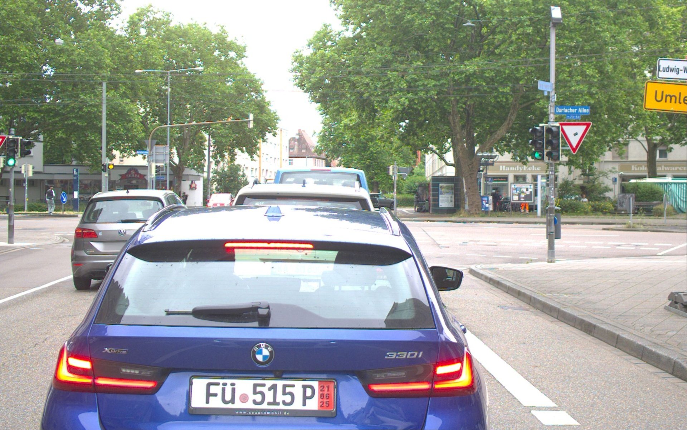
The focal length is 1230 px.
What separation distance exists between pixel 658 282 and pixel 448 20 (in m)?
51.3

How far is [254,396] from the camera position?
171 inches

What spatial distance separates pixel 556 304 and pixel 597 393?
6884mm

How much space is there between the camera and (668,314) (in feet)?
48.2

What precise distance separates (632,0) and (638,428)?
64.9 metres

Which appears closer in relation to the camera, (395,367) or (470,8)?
(395,367)

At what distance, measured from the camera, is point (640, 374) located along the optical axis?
10792mm

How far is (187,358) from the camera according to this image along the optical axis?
4.33 meters

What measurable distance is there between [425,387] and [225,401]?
71 centimetres

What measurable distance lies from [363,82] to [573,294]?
58500mm

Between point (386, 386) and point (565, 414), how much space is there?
15.2 ft

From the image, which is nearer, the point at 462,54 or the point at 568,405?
the point at 568,405

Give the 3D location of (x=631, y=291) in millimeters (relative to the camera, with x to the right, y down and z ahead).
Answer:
(4292, 1185, 18112)

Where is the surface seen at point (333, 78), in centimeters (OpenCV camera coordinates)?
(-46, -766, 7167)

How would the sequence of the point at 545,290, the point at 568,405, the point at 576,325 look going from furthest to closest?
the point at 545,290, the point at 576,325, the point at 568,405

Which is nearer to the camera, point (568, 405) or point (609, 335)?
point (568, 405)

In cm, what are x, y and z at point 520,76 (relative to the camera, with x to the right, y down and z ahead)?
(997, -740, 6836)

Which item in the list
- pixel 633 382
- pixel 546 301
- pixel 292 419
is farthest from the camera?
pixel 546 301

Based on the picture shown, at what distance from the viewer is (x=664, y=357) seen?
11.3 metres

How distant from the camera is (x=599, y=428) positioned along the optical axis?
26.7 ft

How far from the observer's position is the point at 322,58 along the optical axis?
7272cm

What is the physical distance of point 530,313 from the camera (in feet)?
54.0

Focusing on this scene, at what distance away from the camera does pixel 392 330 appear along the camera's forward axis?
4.55 metres
